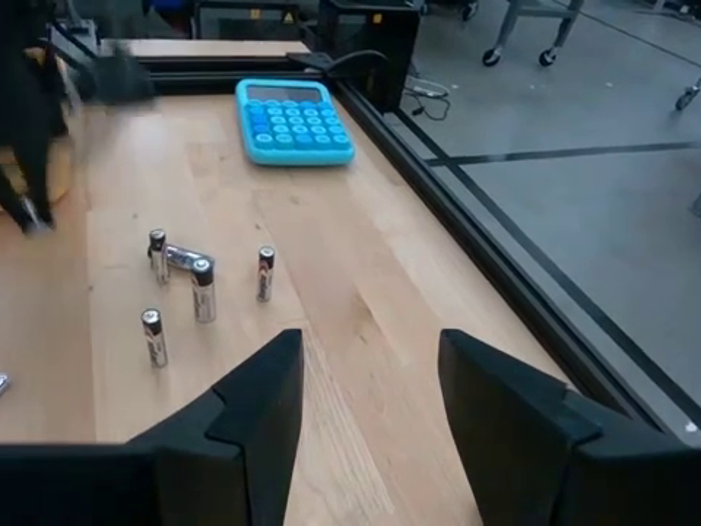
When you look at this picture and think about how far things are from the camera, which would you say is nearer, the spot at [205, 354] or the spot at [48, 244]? Pretty sure it's the spot at [205, 354].
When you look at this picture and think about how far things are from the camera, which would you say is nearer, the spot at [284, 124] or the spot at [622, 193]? Pretty sure it's the spot at [284, 124].
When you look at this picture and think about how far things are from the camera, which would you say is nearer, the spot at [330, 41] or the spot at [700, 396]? Pretty sure it's the spot at [700, 396].
